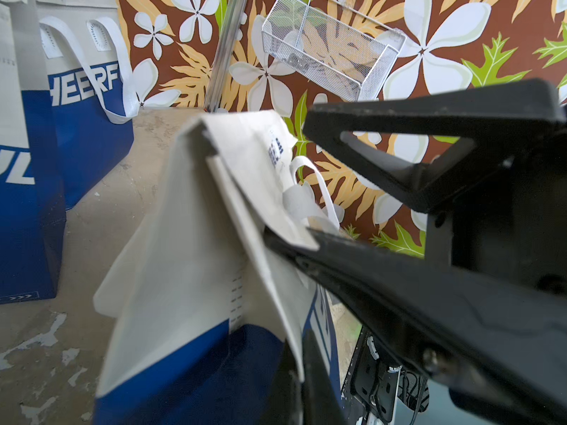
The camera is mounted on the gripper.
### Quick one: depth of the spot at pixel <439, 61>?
469 millimeters, roughly.

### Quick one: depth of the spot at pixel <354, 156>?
106 millimeters, roughly.

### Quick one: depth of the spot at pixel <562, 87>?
384 millimeters, roughly.

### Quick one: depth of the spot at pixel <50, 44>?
268 millimeters, roughly.

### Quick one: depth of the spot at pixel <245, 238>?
74 millimeters, roughly.

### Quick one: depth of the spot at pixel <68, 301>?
300 millimeters, roughly.

